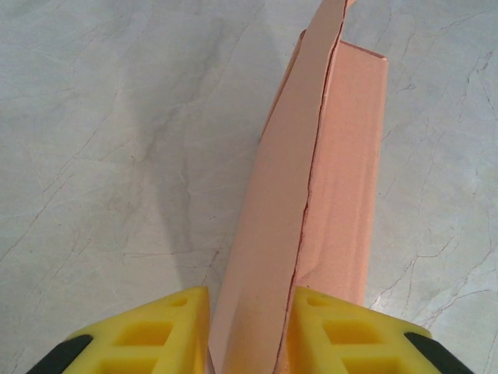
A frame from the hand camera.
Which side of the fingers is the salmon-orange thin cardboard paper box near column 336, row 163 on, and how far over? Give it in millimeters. right 32
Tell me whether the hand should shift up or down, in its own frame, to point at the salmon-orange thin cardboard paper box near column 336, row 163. up
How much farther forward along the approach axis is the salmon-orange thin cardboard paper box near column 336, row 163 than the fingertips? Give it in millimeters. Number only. 35
